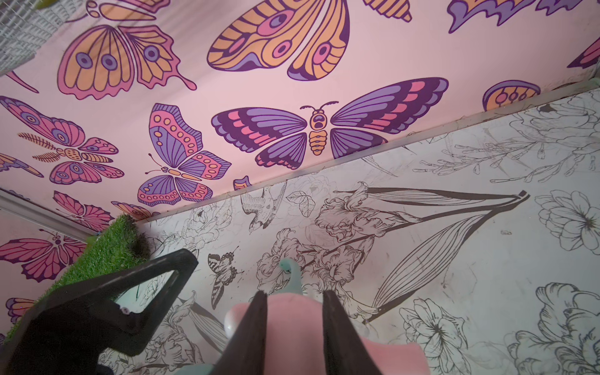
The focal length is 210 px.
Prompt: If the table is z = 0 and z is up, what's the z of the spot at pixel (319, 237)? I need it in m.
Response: Its height is 0.000 meters.

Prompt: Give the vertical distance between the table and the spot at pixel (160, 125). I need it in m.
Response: Its height is 0.175 meters.

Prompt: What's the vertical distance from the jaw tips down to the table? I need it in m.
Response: I'd estimate 0.186 meters.

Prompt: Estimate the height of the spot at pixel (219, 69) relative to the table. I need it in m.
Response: It's 0.205 meters up.

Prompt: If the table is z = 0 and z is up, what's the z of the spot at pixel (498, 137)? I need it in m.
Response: Its height is 0.000 meters.

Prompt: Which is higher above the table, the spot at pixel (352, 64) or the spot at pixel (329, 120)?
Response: It's the spot at pixel (352, 64).

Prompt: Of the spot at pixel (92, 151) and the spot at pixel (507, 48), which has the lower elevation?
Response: It's the spot at pixel (507, 48).

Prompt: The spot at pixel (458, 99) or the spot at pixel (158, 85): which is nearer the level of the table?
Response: It's the spot at pixel (458, 99).

